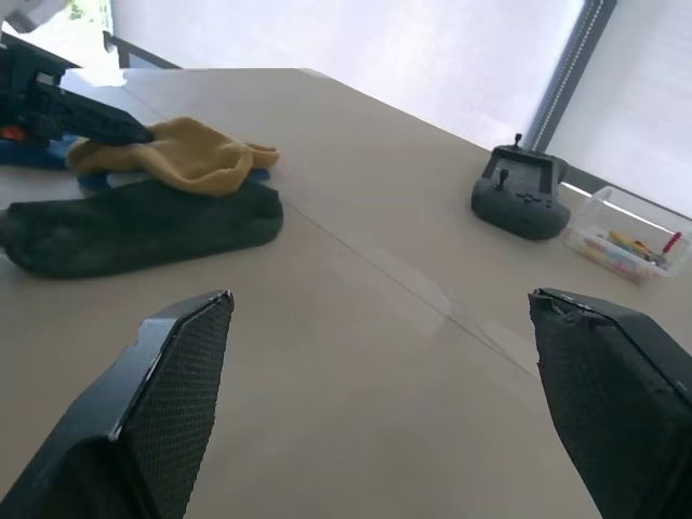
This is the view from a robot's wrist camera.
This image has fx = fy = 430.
(1) For this image, determine the depth of pixel column 424, row 30. (in millimeters) Say it as you would aloud.
Solution: eight hundred eighteen millimetres
(2) What distance is pixel column 129, row 385 from the camera at? (in millimeters) Say it as you would aloud.
Solution: sixty-one millimetres
(3) If you measured straight from pixel column 129, row 385 to pixel column 487, row 89 with a ruler, what would you get? (in millimeters) Say it as you would aloud.
Solution: eight hundred fifty-three millimetres
(4) I'm wondering how far pixel column 626, row 462 is from pixel column 424, row 30. (in millimeters) Say it as you would aloud.
Solution: eight hundred ninety-eight millimetres
(5) Calculate the distance from pixel column 143, row 201 to pixel column 527, row 77. (in millimeters) Say it as you would aloud.
Solution: seven hundred seven millimetres
(6) how much further back is pixel column 334, row 213 compared to pixel column 143, row 201
(in millimeters) Say it as you would aloud.
Solution: one hundred three millimetres
(7) Depth reading at pixel column 487, row 89? (in millimeters) Say it as you would aloud.
Solution: seven hundred eighty-six millimetres
